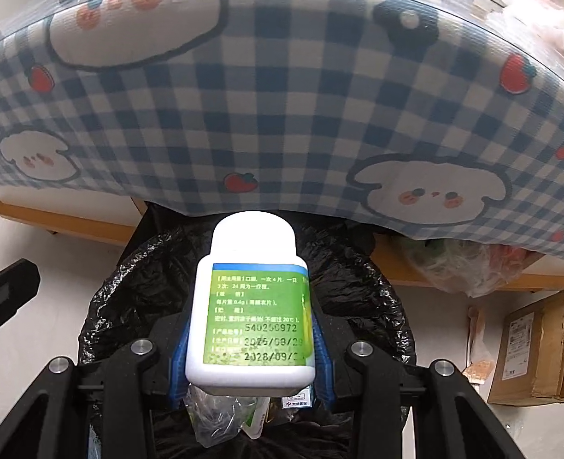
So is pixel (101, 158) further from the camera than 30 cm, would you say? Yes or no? no
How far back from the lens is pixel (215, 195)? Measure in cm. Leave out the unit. 20.5
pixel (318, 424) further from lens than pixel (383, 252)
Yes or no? no
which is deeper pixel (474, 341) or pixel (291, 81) pixel (474, 341)
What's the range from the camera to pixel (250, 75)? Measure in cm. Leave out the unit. 11.7
